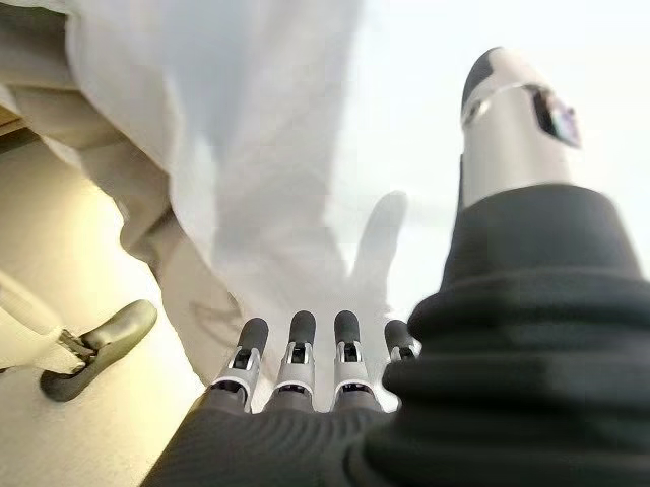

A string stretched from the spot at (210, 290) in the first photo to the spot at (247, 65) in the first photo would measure 15.7 cm.
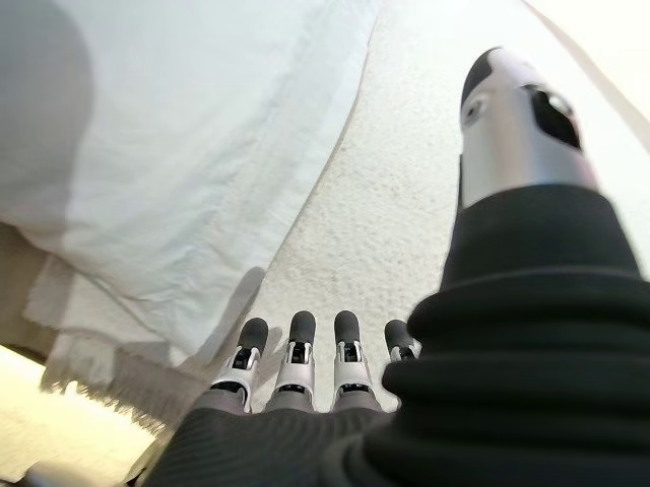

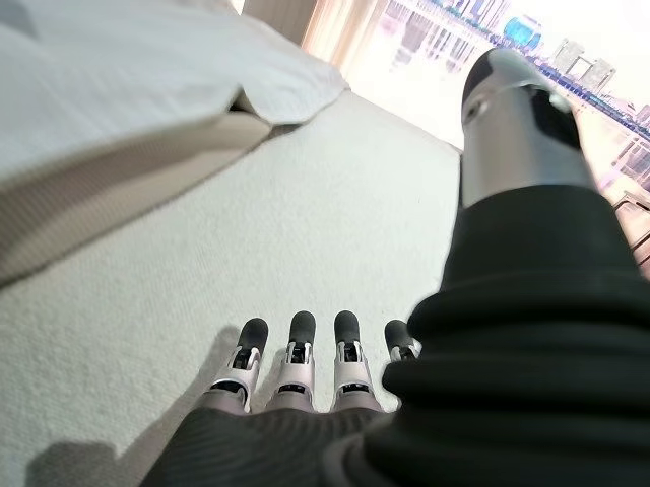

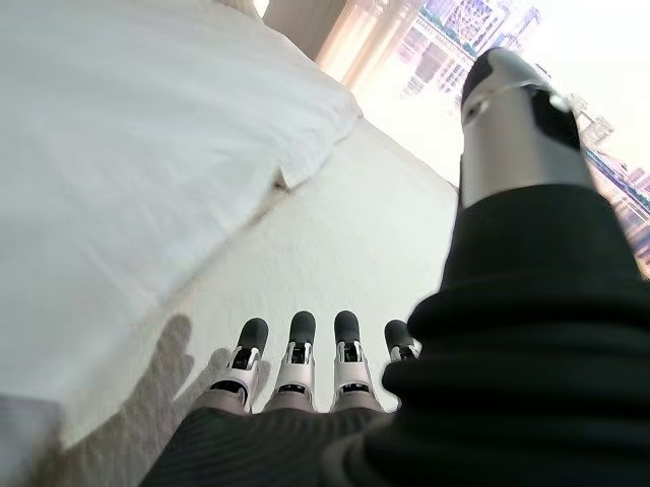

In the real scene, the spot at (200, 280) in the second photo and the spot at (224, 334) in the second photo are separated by 3.9 cm, point to point.
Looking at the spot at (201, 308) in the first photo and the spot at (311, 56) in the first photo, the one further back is the spot at (201, 308) in the first photo.
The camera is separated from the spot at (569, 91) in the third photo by 111.6 cm.
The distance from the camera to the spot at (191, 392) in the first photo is 44.7 cm.
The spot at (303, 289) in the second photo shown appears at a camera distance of 20.8 cm.
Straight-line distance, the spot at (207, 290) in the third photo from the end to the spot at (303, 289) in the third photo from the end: 6.4 cm.
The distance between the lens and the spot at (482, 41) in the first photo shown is 12.4 cm.
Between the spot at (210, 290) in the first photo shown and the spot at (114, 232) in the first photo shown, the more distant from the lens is the spot at (114, 232) in the first photo shown.
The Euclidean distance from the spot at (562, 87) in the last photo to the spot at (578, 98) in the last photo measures 7.2 cm.
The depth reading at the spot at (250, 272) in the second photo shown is 20.6 cm.
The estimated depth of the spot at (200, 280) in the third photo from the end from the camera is 20.4 cm.
